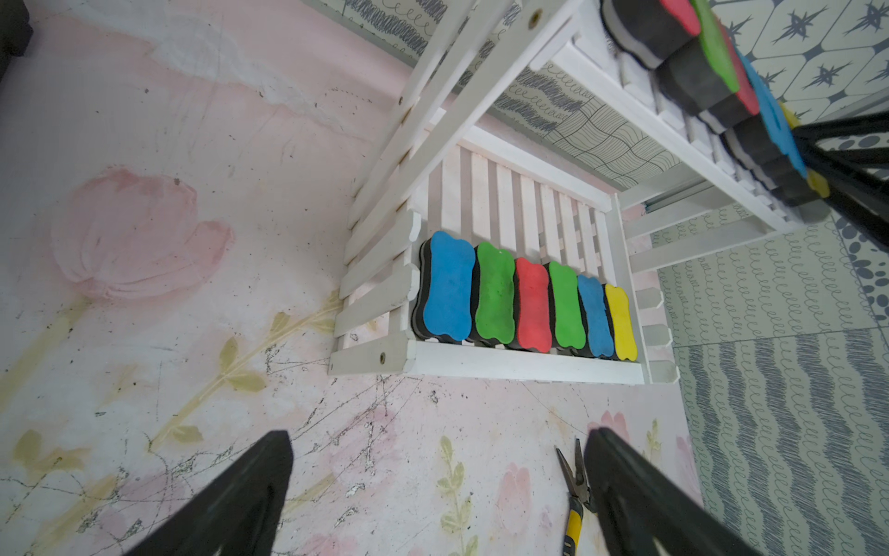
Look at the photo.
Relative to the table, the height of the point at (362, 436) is 0.0 cm.
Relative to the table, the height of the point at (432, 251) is 15.0 cm.
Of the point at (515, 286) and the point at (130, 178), the point at (515, 286) is higher.
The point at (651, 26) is 29.3 cm above the table.
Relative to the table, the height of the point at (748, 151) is 28.7 cm.
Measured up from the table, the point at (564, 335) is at 15.2 cm.
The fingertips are 23.4 cm off the table.
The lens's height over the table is 32.6 cm.
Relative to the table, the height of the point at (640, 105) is 27.6 cm.
